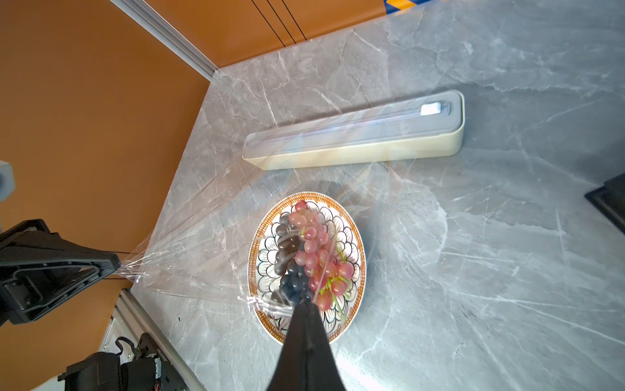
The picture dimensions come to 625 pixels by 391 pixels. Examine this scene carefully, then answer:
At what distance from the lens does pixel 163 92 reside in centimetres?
68.8

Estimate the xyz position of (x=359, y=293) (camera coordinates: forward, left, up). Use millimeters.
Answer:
(268, -66, -116)

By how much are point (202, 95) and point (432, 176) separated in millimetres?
788

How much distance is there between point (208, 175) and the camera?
1.950 feet

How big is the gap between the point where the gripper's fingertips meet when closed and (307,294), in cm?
21.7

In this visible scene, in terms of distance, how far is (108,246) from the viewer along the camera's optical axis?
633 millimetres

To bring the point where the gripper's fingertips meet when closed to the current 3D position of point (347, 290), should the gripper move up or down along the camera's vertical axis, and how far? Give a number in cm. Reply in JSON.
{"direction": "down", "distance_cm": 7.1}

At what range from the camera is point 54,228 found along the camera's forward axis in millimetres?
545

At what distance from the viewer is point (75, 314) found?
59.9 centimetres

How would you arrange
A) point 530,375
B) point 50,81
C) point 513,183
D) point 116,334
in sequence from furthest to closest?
point 116,334, point 50,81, point 513,183, point 530,375

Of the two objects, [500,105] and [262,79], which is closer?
[500,105]

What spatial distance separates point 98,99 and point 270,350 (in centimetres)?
70.9

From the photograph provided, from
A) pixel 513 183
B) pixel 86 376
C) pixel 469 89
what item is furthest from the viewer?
pixel 86 376

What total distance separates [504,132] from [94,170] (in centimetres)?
87.2

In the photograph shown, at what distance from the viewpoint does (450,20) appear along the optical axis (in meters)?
0.347

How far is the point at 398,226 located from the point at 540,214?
14.1 centimetres

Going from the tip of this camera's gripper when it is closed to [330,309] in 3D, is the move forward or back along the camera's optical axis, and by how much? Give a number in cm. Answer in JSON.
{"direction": "forward", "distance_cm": 20.2}

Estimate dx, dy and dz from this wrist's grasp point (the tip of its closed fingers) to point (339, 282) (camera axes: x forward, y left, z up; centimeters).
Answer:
(18.6, -4.2, -5.9)

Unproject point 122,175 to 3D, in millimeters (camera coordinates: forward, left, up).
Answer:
(635, 530, 41)

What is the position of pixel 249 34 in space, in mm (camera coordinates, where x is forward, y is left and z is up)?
(602, 154, 400)

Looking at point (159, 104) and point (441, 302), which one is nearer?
point (441, 302)

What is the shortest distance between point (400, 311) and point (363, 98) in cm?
31.9

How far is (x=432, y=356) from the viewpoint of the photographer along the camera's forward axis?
243 mm

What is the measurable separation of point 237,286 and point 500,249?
1.340 ft

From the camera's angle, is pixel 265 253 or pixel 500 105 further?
pixel 265 253

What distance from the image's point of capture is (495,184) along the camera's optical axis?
0.258 meters

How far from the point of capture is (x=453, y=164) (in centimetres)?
28.7
